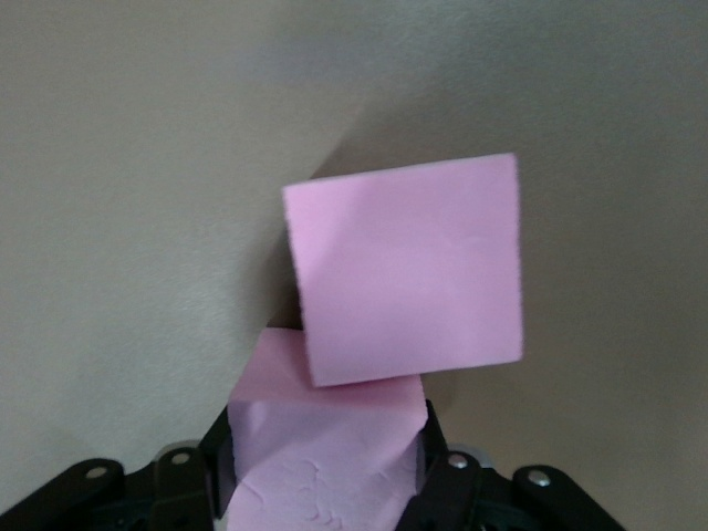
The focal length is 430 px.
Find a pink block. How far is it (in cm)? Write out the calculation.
Location: (406, 251)
Edge pixels: (298, 285), (518, 256)
Size in the image = √((518 − 298)² + (285 − 256)²) = 222 px
Real size ≈ 6.1 cm
Distance from the camera = focal length × real size / size in the image = 430 × 6.1 / 222 = 11.8 cm
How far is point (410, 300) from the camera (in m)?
0.121
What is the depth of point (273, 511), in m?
0.139
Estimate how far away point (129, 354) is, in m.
0.189
